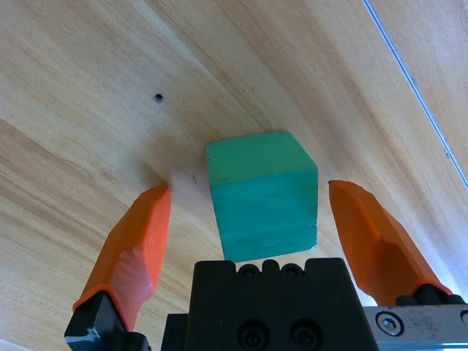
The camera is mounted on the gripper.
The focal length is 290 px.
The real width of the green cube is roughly 4.0 cm.
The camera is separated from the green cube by 10.7 cm.
